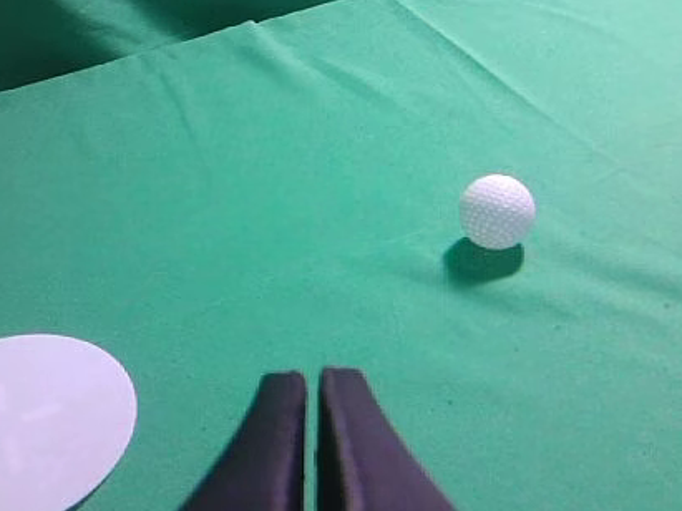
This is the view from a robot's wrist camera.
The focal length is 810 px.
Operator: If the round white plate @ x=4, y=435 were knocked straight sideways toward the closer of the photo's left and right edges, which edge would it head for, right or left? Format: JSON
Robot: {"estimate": "left"}
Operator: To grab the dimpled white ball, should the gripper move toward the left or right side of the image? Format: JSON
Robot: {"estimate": "right"}
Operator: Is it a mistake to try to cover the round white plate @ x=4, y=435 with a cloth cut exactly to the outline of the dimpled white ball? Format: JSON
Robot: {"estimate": "yes"}
